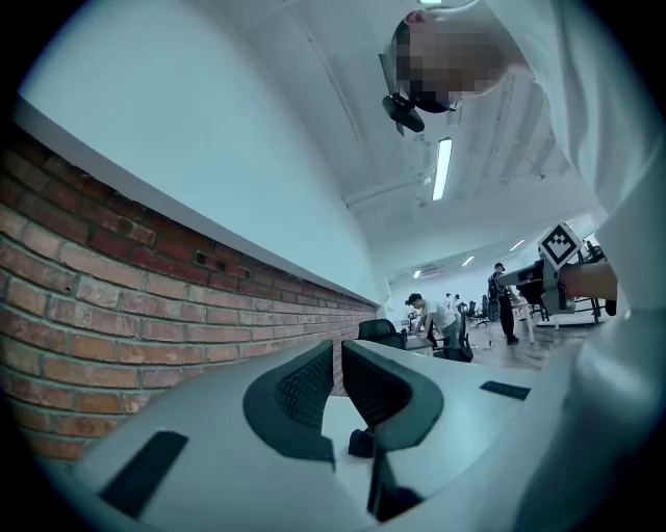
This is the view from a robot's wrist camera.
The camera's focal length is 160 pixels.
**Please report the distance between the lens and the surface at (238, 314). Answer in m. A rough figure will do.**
0.5

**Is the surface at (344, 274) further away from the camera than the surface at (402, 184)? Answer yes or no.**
no

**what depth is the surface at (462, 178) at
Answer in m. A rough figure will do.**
2.4

